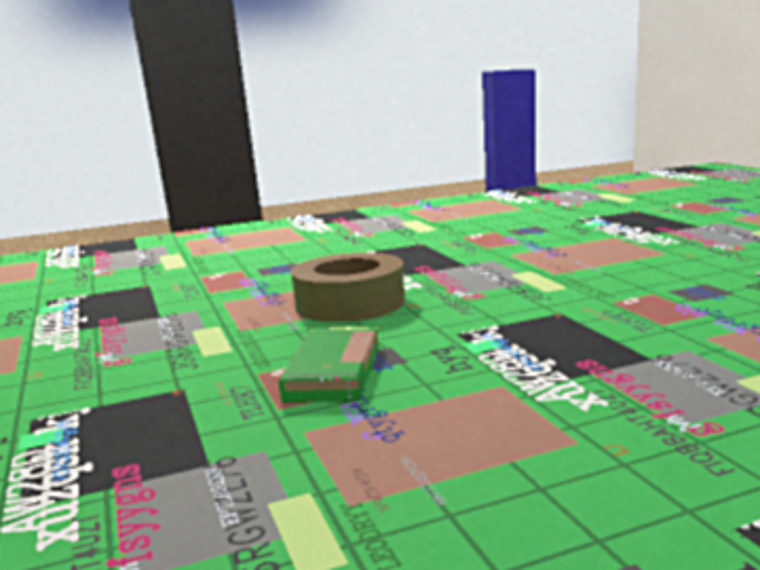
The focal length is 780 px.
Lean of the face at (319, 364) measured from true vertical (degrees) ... 90
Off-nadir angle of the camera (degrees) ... 74
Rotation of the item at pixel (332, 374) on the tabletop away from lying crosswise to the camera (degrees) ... 82
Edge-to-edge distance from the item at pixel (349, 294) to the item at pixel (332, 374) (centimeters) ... 3.4
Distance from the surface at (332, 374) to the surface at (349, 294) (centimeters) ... 8.5
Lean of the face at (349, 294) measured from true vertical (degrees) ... 0
